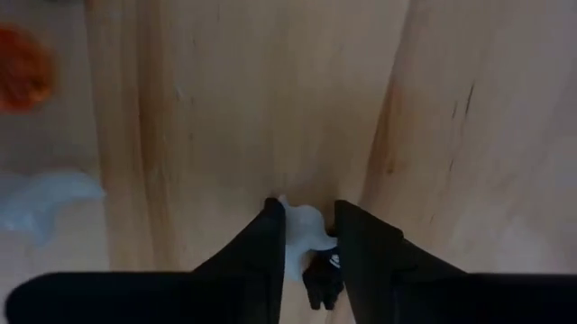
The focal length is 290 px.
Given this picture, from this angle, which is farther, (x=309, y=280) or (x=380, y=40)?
(x=309, y=280)

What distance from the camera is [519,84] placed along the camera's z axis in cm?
9.7

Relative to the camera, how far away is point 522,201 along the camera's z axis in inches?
4.59

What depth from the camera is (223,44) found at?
83 millimetres

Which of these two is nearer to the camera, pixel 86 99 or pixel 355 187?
pixel 86 99

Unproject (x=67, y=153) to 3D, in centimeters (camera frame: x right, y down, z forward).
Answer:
(-7.0, -0.3, 9.0)

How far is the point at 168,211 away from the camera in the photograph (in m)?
0.101

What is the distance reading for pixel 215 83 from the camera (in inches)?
3.42

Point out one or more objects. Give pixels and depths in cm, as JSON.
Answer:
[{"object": "orange trinket", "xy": [22, 67], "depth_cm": 7.9}, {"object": "small white trinket", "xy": [302, 228], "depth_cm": 10.5}]

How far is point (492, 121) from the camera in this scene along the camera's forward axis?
0.333 feet

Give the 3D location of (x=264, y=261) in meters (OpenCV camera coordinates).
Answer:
(-0.006, 0.021, 0.063)

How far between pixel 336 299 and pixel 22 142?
4.80 inches

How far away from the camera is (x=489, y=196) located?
0.374 ft

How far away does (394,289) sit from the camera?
65 millimetres

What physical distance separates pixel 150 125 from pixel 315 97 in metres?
0.052

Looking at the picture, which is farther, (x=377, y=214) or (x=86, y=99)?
(x=377, y=214)

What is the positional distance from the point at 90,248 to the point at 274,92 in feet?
0.284

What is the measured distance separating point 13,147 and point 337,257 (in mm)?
112
